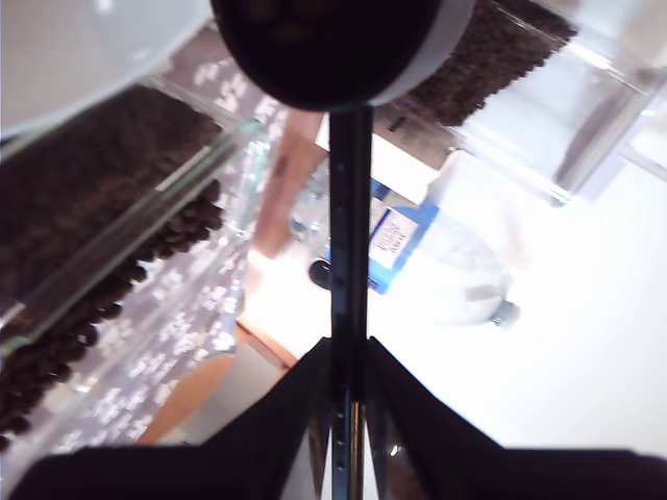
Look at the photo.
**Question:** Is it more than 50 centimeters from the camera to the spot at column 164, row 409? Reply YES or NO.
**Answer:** YES

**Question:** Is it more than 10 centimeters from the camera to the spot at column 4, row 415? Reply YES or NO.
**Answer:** YES

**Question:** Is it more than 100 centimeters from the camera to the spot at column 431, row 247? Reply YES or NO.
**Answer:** NO

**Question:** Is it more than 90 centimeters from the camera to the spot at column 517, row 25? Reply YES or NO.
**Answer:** NO

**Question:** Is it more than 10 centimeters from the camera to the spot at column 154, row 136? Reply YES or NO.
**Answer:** YES

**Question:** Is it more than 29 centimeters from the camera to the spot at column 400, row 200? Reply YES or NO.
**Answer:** YES

